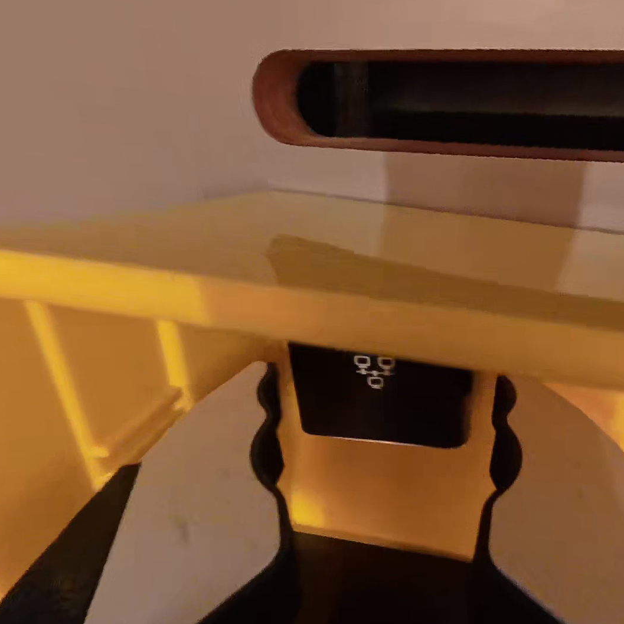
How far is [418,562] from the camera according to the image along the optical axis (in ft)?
0.556

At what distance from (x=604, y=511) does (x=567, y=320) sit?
1.89 inches

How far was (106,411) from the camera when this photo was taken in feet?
0.324

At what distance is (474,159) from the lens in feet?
0.412

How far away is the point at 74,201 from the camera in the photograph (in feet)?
0.571

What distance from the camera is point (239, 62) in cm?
13.9

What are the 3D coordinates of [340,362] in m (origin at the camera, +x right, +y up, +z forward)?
(0.009, -0.014, 0.127)

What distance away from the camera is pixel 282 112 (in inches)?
5.58

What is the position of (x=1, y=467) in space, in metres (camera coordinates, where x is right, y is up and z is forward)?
(-0.049, -0.026, 0.081)

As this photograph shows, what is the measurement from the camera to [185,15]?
0.141m

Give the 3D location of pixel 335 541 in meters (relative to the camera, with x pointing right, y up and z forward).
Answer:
(0.010, -0.094, 0.182)

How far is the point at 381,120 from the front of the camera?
0.134m

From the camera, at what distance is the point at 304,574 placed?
17.0cm
